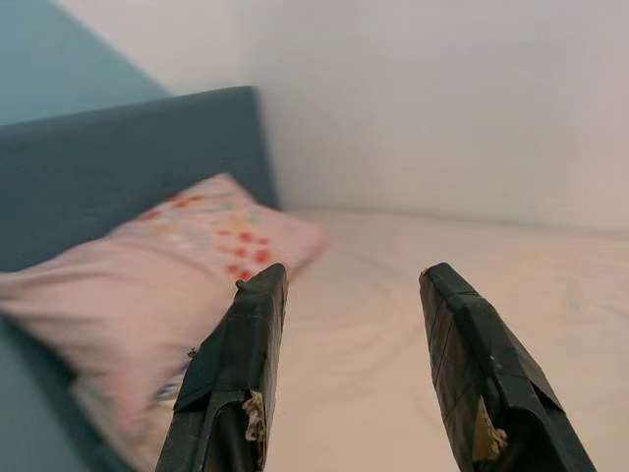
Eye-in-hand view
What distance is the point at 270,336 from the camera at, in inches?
approx. 3.0 in

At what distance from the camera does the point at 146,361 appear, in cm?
approx. 65.4 cm

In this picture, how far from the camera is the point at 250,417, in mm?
approx. 64 mm

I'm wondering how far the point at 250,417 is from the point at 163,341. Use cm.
approx. 68.3 cm

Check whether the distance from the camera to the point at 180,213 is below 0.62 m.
nope

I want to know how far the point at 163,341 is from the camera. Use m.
approx. 0.682 m

